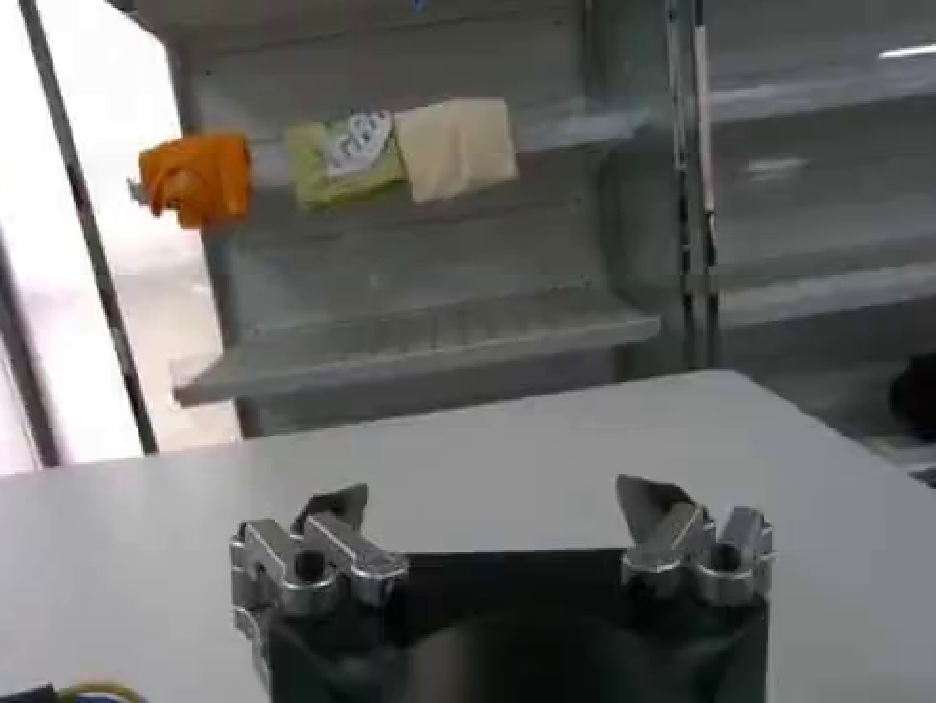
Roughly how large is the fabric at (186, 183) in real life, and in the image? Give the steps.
Real span ≈ 17.7 cm
Edge pixels: (148, 189), (250, 174)
Span in the image = √((250 - 148)² + (189 - 174)²) = 103 px
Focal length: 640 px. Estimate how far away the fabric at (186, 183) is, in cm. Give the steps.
Distance = focal length × real span / span in the image = 640 × 17.7 / 103 = 110.0 cm
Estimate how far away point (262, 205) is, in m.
1.136
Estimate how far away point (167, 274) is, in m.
1.687
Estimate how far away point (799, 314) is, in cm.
118.7
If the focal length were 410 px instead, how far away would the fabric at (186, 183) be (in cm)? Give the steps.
Distance = focal length × real span / span in the image = 410 × 17.7 / 103 = 70.5 cm
